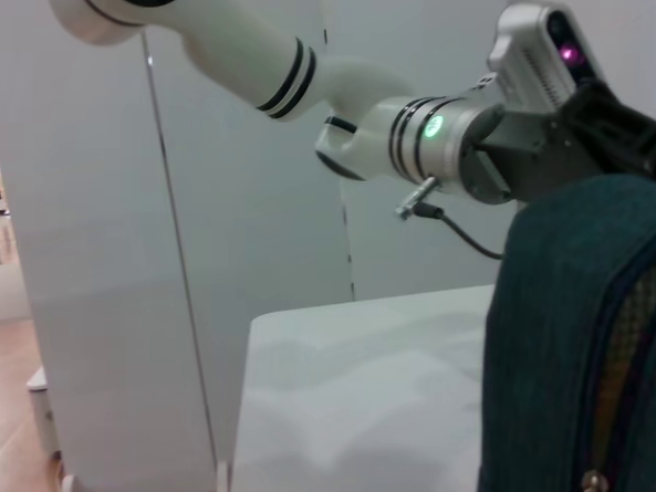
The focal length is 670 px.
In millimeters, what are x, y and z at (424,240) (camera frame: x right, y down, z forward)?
(234, -13, 1625)

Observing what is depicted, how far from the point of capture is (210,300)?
5.661ft

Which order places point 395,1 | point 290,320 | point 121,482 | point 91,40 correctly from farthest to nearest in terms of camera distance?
point 121,482 → point 395,1 → point 290,320 → point 91,40

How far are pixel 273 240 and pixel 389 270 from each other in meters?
0.300

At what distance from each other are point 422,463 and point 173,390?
57.90 inches

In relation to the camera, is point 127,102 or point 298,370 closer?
point 298,370

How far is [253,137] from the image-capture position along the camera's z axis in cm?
159.4

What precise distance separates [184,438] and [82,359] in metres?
0.350

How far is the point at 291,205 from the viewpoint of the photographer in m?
1.644

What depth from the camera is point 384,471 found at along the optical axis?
43.8cm

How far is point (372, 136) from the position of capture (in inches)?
17.78

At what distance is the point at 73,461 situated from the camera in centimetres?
190.8

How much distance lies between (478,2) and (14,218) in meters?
1.201

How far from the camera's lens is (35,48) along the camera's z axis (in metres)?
1.551

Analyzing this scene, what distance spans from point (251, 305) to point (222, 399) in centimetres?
28.9

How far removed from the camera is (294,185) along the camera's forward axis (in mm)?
1628

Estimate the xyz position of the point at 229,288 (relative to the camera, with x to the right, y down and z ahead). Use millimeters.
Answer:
(-252, 108, 1715)

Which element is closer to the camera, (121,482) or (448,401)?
(448,401)

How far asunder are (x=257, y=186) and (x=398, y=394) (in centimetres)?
114.5

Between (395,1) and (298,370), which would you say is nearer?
(298,370)

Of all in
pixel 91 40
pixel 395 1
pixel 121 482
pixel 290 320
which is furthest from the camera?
pixel 121 482

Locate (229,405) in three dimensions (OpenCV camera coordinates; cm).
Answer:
(-26.7, 43.2, 181.9)

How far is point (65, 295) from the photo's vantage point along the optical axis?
173.4 centimetres
